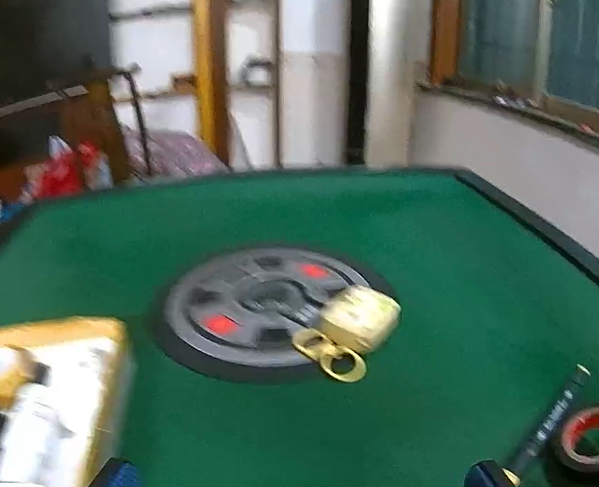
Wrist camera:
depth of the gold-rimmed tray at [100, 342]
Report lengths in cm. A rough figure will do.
Depth: 29 cm.

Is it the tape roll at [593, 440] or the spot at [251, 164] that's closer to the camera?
The tape roll at [593, 440] is the nearer one.

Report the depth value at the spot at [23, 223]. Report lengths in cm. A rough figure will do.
The spot at [23, 223] sits about 64 cm away.

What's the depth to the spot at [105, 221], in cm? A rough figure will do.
The camera is 61 cm from the spot at [105, 221].

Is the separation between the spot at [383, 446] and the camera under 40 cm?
Yes.

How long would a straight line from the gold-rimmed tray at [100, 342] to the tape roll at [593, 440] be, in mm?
Just about 371 mm.

